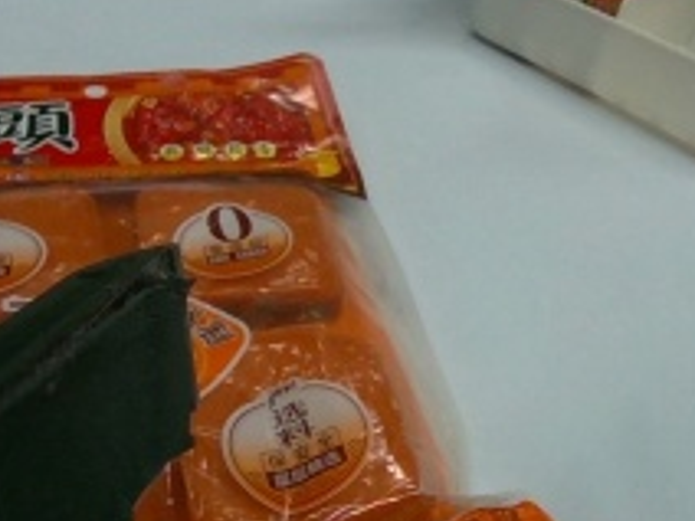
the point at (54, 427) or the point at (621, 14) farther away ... point at (621, 14)
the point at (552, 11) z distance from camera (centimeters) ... 40.4
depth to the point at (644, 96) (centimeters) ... 38.3
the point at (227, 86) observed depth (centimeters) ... 31.7
